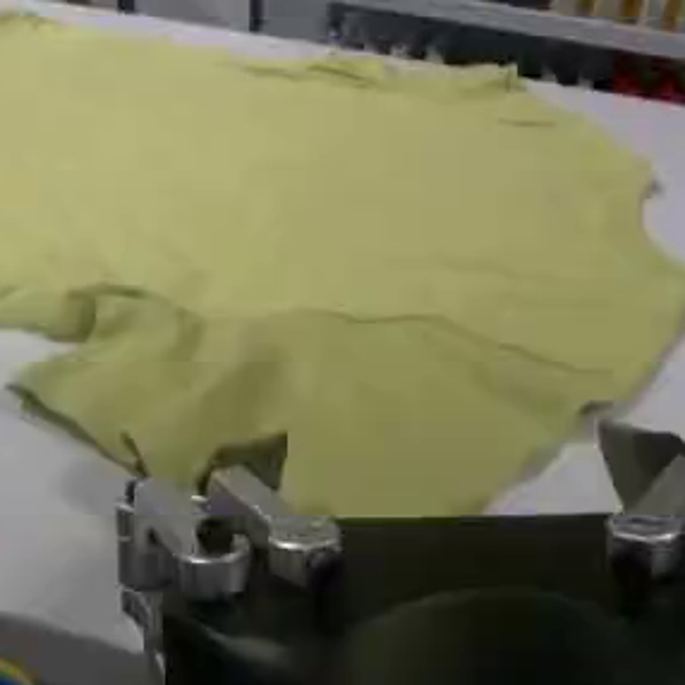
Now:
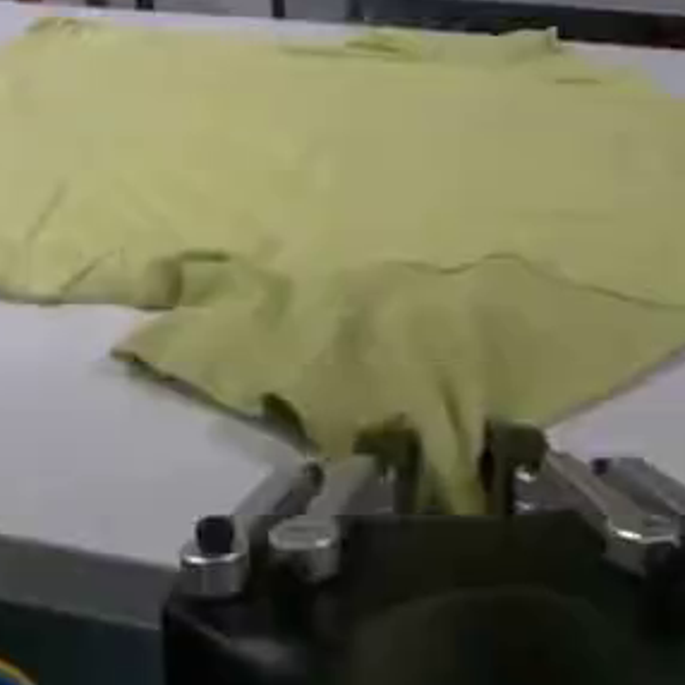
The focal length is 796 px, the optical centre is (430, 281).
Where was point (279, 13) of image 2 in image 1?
[255, 18]
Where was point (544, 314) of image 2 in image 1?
[451, 377]
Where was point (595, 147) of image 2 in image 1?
[534, 197]
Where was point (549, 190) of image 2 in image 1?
[481, 240]
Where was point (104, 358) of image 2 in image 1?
out of view
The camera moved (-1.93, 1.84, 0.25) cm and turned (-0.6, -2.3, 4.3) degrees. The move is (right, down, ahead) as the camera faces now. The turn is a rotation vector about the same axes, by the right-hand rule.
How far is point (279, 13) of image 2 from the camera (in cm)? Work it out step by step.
Same point in image 1: (255, 18)
Lens distortion: small
With the camera's turn undone = (255, 18) rotated by (0.6, 2.3, -4.3) degrees = (268, 24)
Parallax in x = 268 - 279 = -11 px
Pixels from centre = 268 - 430 = -162 px
Depth = (focal length × move right - pixels from centre × move ahead) / parallax = (796 × (-1.93) - (-162) × 0.25) / (-11) = (-1536.28 - (-40.5)) / (-11) = -1495.78 / (-11) = 136.0 cm
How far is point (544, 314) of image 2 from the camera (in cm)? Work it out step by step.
Same point in image 1: (451, 377)
Lens distortion: small
With the camera's turn undone = (451, 377) rotated by (0.6, 2.3, -4.3) degrees = (490, 366)
Parallax in x = 490 - 544 = -54 px
Pixels from centre = 490 - 430 = 60 px
Depth = (focal length × move right - pixels from centre × move ahead) / parallax = (796 × (-1.93) - 60 × 0.25) / (-54) = (-1536.28 - 15) / (-54) = -1551.28 / (-54) = 28.7 cm
